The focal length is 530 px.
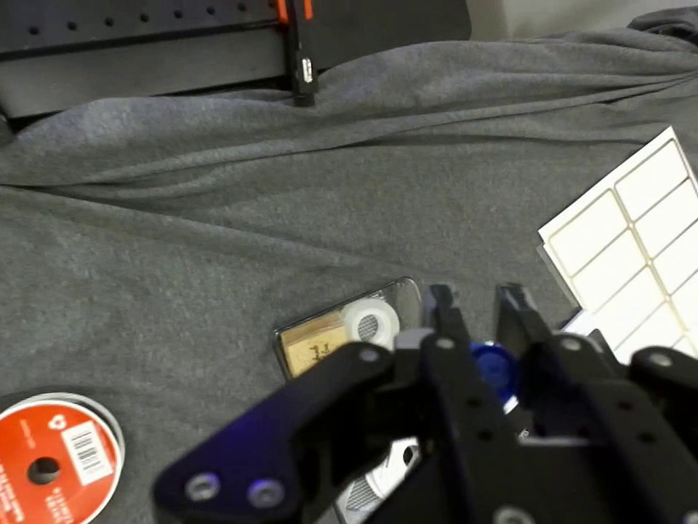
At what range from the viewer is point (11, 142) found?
36.8cm

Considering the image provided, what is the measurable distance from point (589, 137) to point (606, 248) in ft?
0.40

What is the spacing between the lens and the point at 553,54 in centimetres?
53.0

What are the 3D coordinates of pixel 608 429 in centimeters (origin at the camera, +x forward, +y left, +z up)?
(8.9, -4.4, -2.9)

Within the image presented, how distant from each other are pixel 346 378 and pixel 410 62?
0.42 m

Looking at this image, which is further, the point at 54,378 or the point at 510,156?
the point at 510,156

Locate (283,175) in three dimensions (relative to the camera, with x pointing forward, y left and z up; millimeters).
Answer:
(454, 55, 72)

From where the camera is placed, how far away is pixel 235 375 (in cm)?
45.0

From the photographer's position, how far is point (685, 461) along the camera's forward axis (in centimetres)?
7.9

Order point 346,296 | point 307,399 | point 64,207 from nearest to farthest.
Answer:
1. point 307,399
2. point 64,207
3. point 346,296

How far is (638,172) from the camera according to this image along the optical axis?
58.3 cm

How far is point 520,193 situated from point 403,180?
13.0 centimetres

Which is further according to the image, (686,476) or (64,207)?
(64,207)

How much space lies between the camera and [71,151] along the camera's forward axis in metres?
0.38

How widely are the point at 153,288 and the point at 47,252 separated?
7.6cm

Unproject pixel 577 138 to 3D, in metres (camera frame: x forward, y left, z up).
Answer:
(0.551, -0.242, 0.131)

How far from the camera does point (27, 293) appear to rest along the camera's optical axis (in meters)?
0.41

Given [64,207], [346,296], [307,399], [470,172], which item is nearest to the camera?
[307,399]

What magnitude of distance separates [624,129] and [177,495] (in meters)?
0.62

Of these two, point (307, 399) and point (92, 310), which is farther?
point (92, 310)

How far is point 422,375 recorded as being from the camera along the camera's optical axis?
4.62 inches

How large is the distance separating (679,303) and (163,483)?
669 millimetres

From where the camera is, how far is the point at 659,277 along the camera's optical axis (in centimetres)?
59.5
